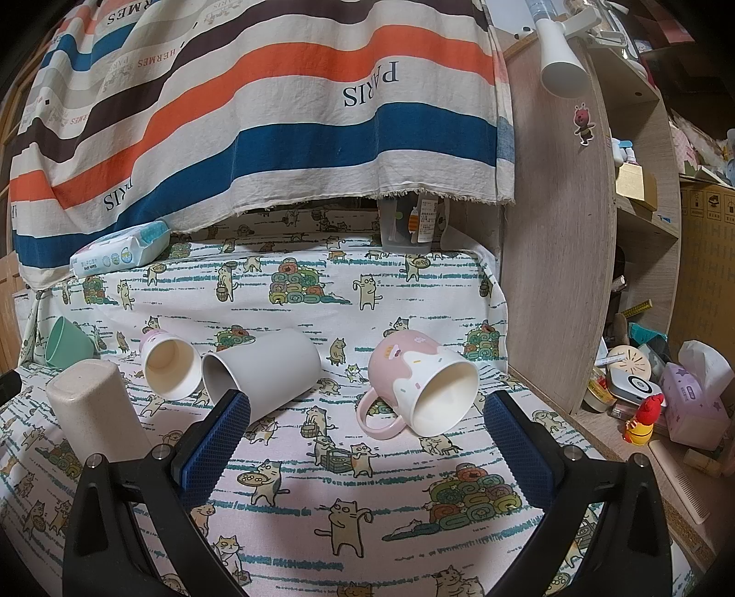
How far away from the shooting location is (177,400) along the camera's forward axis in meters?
0.28

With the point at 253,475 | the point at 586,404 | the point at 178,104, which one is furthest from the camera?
the point at 178,104

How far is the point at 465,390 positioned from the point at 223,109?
0.49m

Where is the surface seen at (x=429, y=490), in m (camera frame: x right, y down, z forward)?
(0.049, 0.142, 0.186)

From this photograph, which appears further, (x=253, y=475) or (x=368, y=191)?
(x=368, y=191)

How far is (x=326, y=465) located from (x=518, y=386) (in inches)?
10.28

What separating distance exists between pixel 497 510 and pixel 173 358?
40.0cm

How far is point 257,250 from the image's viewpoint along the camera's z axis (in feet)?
1.39

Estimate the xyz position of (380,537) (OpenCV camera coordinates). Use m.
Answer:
(0.008, 0.153, 0.144)

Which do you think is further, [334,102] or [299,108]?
[334,102]

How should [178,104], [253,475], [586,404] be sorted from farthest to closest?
[178,104], [586,404], [253,475]

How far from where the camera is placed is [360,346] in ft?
1.35

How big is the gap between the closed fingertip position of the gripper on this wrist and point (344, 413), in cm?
17.6

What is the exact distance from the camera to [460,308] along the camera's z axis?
0.42m

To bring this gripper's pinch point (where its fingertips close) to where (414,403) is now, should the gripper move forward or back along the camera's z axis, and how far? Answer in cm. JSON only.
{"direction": "forward", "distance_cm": 9.2}

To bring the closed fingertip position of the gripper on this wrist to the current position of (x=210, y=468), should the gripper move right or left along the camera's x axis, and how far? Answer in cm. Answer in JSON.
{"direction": "left", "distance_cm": 5.1}

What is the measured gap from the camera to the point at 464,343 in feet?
1.42

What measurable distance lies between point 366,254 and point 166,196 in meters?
0.36

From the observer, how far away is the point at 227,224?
0.48 meters

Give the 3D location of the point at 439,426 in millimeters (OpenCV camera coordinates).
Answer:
(72, 117, 260)

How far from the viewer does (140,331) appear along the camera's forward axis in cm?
35.4

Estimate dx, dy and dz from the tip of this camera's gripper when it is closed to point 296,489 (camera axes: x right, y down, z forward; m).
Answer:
(-0.056, 0.102, 0.053)

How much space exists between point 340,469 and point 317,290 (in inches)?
9.42

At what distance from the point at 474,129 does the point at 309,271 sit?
0.29 meters

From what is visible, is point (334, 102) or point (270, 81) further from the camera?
point (334, 102)

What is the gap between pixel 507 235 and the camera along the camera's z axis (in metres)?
0.38

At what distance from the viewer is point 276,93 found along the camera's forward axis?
273mm
